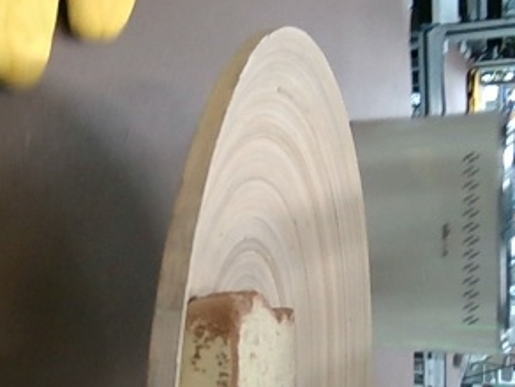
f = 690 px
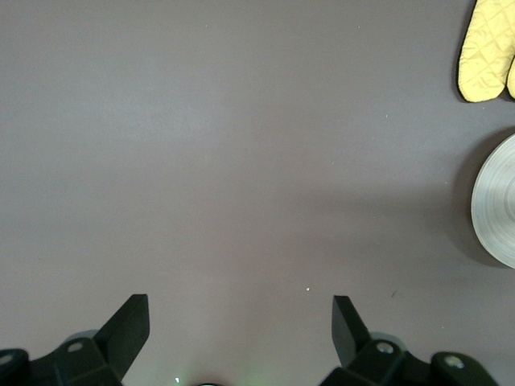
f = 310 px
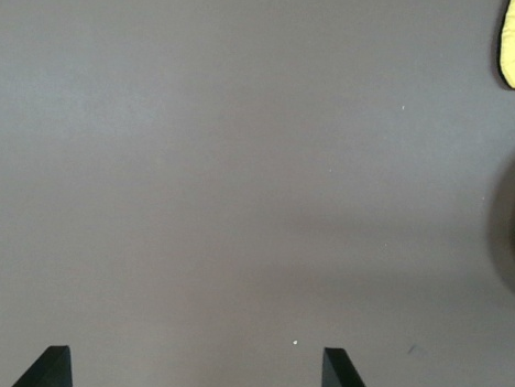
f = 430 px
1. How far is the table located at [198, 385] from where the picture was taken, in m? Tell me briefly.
The table located at [198, 385] sits about 0.665 m away.
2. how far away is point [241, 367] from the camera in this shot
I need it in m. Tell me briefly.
Somewhere near 0.668 m.
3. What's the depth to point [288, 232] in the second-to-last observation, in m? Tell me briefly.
Looks like 0.654 m.
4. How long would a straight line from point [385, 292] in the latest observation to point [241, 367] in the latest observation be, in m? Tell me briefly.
~0.256 m
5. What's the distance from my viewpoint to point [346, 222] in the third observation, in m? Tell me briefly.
About 0.661 m.
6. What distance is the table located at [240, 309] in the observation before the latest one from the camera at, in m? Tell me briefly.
I'd say 0.678 m.
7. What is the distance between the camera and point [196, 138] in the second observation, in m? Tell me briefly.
It's roughly 0.627 m from the lens.
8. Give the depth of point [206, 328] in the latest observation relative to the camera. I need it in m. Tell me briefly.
0.657 m or so.
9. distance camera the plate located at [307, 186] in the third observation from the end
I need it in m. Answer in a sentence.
The camera is 0.318 m from the plate located at [307, 186] in the third observation from the end.
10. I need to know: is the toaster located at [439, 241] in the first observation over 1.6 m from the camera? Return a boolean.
false
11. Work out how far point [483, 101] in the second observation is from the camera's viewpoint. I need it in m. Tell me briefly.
Roughly 0.603 m.
